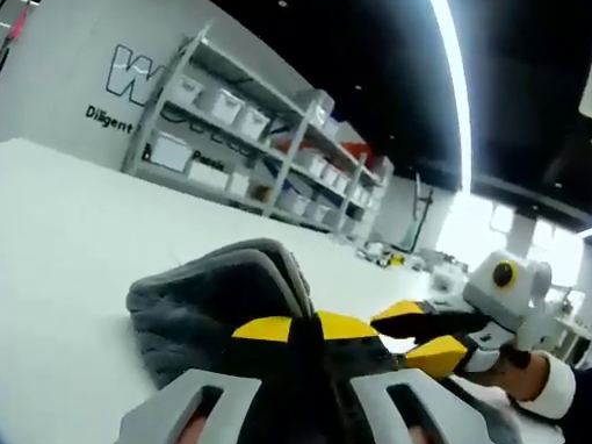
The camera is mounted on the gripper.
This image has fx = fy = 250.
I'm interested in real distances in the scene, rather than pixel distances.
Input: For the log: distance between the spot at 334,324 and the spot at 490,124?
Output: About 3.95 m.
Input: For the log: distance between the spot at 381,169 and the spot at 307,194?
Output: About 2.07 m.
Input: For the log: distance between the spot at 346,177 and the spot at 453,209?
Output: About 3.22 m.
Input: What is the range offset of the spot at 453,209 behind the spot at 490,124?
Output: It's 2.47 m deeper.
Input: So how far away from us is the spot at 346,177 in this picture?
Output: It's roughly 3.75 m from the lens.
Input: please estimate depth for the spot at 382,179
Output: Close to 5.06 m.
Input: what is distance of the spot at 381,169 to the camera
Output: It's roughly 5.12 m from the lens.
